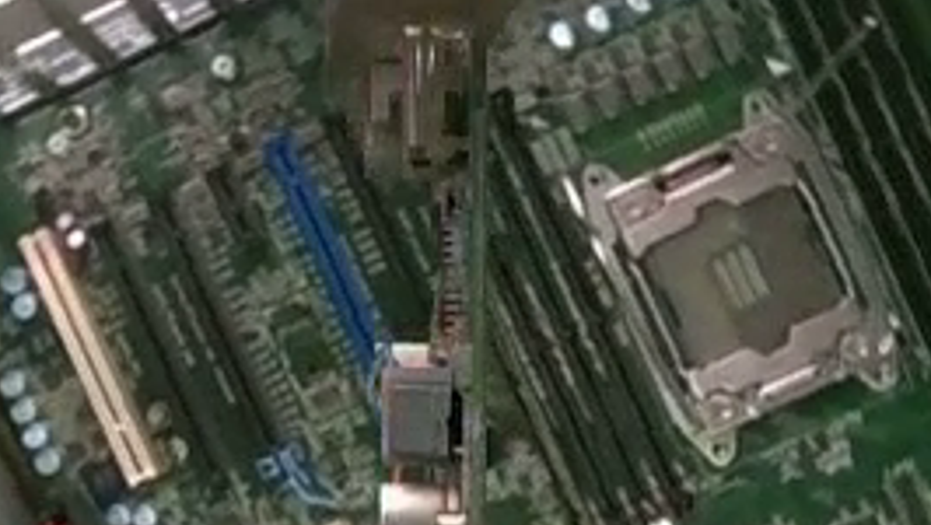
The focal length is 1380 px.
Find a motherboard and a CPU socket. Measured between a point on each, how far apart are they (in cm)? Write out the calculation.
Motherboard: at (810, 470), depth ~ 43.7 cm
CPU socket: at (740, 260), depth ~ 43.5 cm
Offset across the image ~ 7.0 cm
Depth offset = 43.7 - 43.5 = 0.2 cm
Distance = sqrt(offset across the image**2 + depth offset**2) = sqrt(7.0**2 + 0.2**2) = 7.0 cm
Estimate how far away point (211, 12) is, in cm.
43.1
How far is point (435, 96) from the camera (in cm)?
14.9
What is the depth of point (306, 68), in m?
0.444
